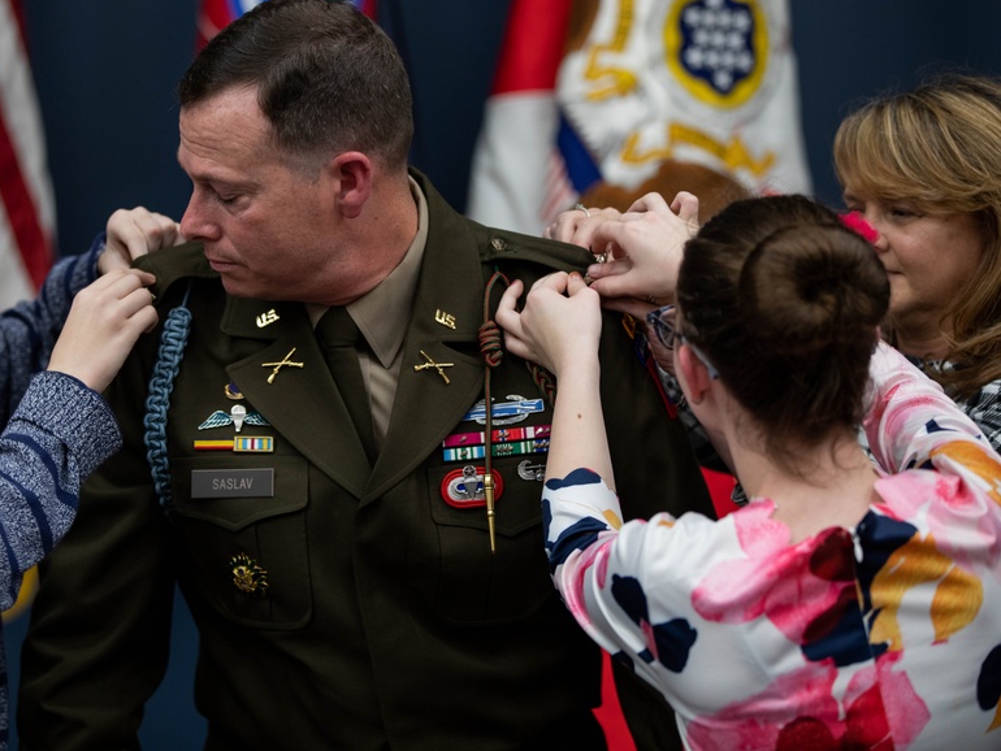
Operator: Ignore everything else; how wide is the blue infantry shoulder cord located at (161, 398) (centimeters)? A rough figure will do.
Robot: approximately 2 centimeters
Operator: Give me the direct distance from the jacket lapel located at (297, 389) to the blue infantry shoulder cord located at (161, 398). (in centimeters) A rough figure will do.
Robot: approximately 12 centimeters
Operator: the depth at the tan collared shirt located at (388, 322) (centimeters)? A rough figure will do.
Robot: approximately 178 centimeters
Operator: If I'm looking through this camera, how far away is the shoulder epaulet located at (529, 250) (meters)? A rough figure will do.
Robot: approximately 1.81 meters
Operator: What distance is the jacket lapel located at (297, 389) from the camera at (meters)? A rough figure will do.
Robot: approximately 1.75 meters
